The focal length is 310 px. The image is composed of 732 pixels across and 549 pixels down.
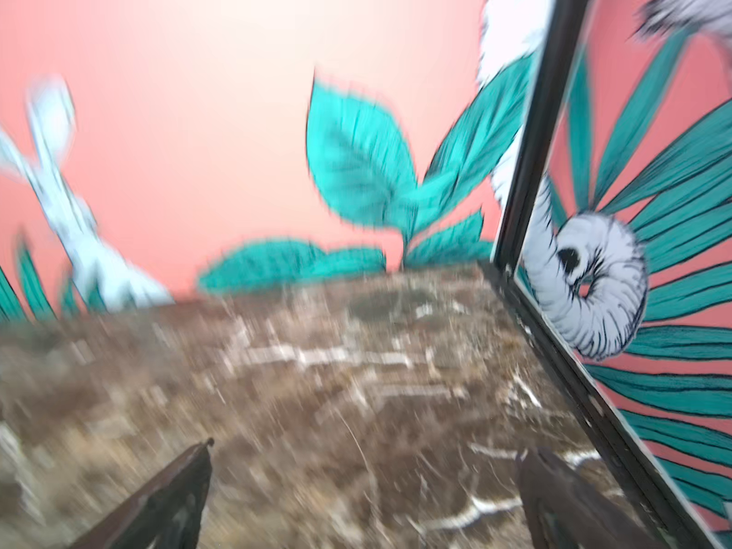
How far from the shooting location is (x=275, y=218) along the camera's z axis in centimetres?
48.5

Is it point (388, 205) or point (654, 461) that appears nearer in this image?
point (654, 461)

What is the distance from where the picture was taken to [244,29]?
14.17 inches

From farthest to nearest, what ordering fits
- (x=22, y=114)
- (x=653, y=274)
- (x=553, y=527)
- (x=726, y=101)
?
(x=22, y=114) > (x=653, y=274) > (x=726, y=101) > (x=553, y=527)

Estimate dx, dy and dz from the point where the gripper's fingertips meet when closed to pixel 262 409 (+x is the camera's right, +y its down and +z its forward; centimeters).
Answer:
(-11.5, 8.8, 24.6)

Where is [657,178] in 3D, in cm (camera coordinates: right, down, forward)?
(27.2, -8.4, 29.1)

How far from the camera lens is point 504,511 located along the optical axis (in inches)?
10.03

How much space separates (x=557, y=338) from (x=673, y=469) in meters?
0.172

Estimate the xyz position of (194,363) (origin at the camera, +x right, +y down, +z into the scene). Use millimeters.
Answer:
(-223, 109, 395)

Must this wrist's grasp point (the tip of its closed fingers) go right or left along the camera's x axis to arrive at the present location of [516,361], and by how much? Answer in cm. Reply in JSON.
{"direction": "right", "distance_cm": 17.8}

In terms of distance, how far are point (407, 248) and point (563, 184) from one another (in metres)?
0.239

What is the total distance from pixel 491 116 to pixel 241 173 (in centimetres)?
36.2

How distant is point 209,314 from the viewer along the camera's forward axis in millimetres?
463

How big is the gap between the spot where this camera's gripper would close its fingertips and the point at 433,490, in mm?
225

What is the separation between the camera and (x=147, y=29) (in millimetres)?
349

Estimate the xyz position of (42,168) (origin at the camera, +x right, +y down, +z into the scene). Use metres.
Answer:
(-0.428, -0.131, 0.406)

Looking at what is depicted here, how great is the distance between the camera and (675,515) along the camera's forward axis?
27.8 cm

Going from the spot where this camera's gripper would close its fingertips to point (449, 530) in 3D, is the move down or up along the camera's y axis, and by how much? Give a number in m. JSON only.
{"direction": "down", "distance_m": 0.143}

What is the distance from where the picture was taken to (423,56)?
39.2 cm

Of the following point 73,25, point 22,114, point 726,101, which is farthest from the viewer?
point 22,114

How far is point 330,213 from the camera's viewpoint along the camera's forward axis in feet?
1.606

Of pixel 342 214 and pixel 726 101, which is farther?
pixel 342 214

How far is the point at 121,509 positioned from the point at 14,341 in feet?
2.003

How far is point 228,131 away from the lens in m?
0.413

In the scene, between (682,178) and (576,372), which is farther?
(576,372)

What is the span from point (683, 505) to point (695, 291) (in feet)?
0.618

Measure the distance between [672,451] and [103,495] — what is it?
0.551 metres
